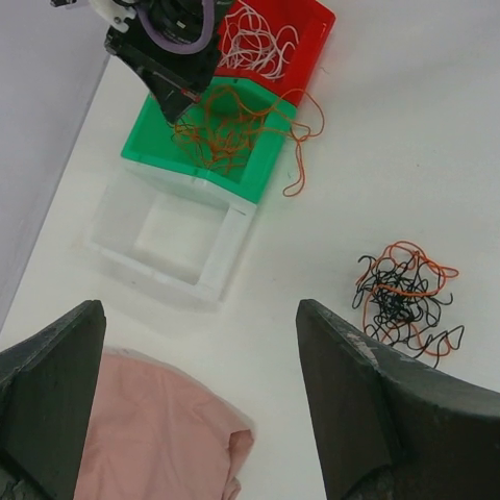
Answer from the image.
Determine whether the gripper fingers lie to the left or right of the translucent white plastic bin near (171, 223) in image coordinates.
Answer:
right
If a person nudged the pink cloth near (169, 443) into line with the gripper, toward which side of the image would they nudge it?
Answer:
right
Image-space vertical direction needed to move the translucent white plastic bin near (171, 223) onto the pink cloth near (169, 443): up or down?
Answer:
down
